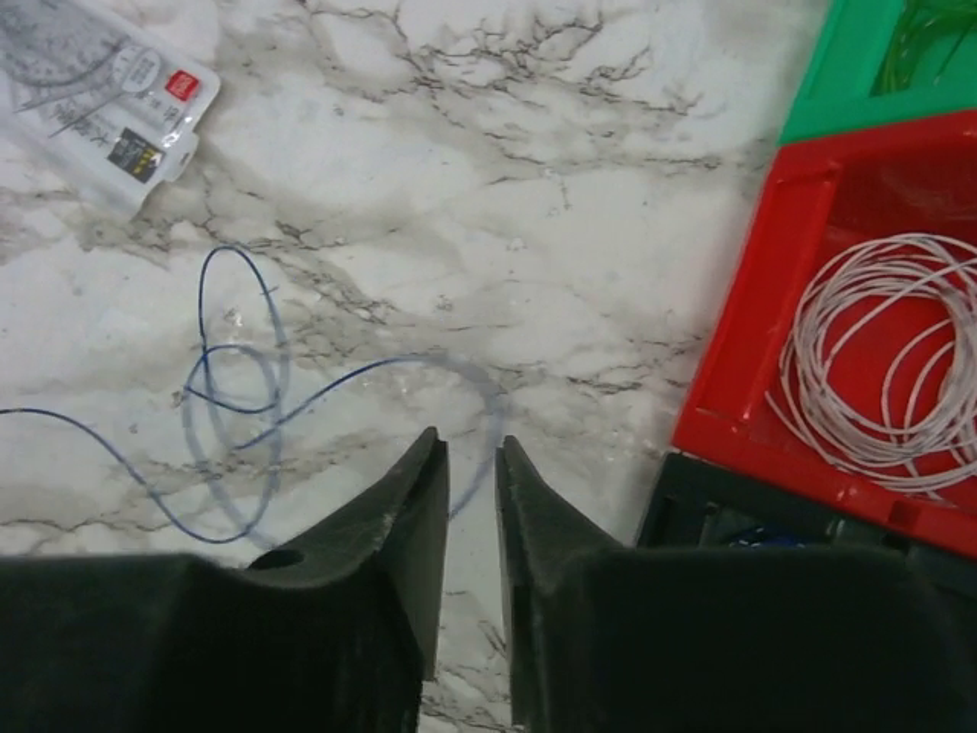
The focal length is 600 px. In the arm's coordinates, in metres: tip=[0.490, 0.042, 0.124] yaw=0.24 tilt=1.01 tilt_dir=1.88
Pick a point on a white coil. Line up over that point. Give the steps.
White coil: pixel (907, 266)
Going straight down, the gripper lands at: (508, 451)
Offset right in the image ≈ 0.157 m
Offset up in the image ≈ 0.068 m
Image right, in the arm's axes = (cos(yaw), sin(yaw)) = (cos(0.24), sin(0.24)) = (0.971, 0.238)
Image up, in the arm's axes = (-sin(yaw), cos(yaw)) = (-0.238, 0.971)
Move = offset right · image right + offset up · image up = 0.157 · (0.971, 0.238) + 0.068 · (-0.238, 0.971) = (0.136, 0.103) m
New position = tip + move = (0.490, 0.042) + (0.136, 0.103) = (0.626, 0.145) m
Distance to move = √(0.136² + 0.103²) = 0.171 m
Lined up before the move (within 0.02 m)? 0.171 ≥ 0.02, so no
